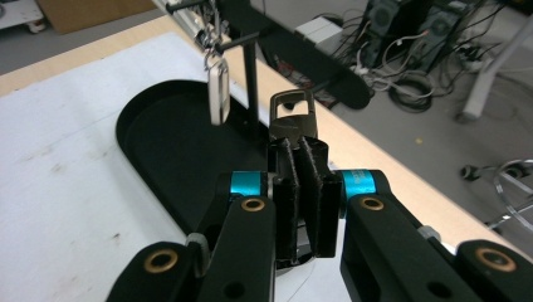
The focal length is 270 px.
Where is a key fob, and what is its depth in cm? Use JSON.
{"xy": [216, 73], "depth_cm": 26.4}
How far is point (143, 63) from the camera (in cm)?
45.2
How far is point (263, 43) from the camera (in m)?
0.202
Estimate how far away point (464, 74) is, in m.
1.458
